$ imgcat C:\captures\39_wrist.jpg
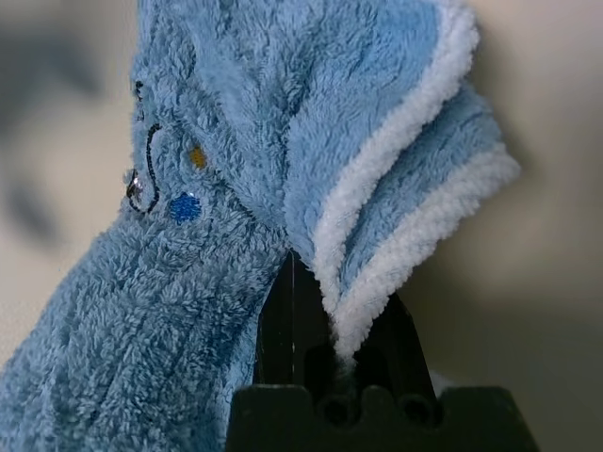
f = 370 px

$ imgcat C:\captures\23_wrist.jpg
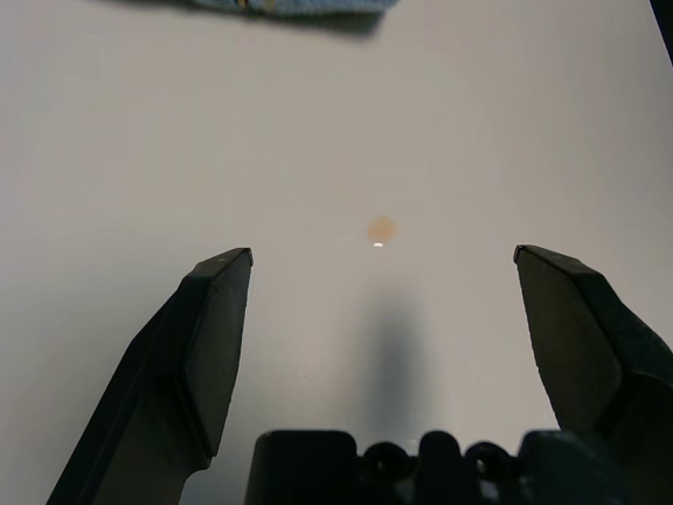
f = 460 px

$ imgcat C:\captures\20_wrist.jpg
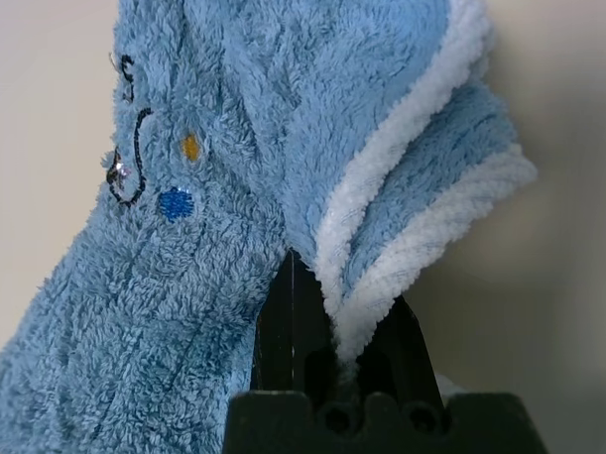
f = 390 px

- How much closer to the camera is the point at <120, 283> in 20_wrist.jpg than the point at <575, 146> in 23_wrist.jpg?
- 4.7 in
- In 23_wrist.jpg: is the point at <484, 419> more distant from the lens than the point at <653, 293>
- No
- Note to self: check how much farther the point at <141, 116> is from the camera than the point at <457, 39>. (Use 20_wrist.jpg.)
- 1.5 in
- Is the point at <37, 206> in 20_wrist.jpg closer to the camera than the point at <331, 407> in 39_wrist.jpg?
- No
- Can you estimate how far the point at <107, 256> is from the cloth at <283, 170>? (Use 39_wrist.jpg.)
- 2.5 in
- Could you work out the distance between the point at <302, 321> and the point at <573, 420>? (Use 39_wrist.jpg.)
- 3.7 in
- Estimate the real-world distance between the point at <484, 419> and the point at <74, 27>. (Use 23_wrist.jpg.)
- 9.9 in
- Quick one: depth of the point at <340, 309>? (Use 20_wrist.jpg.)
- 3.4 in
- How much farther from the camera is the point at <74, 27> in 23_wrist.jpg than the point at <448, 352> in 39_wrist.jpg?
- 3.9 in
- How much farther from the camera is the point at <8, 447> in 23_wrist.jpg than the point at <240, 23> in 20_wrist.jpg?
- 0.9 in
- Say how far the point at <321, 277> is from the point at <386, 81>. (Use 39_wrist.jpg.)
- 2.1 in
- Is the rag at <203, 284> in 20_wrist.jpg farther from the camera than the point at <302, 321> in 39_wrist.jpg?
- Yes
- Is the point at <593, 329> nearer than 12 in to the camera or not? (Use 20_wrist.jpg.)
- Yes
